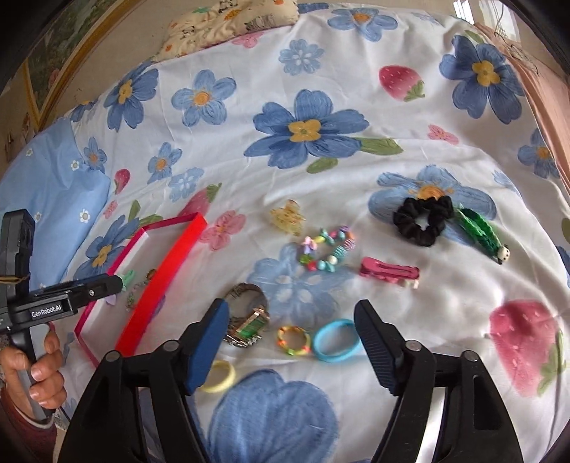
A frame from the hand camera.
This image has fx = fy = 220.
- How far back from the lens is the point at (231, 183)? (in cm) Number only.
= 40
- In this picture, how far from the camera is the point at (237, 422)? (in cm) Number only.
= 12
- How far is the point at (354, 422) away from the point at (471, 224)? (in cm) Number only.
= 22
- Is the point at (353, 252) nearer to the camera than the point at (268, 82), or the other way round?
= point at (353, 252)
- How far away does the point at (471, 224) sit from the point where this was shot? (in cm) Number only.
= 18
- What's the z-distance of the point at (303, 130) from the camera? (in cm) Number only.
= 45
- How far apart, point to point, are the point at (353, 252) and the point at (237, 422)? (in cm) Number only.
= 19
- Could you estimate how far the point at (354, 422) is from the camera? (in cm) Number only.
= 11
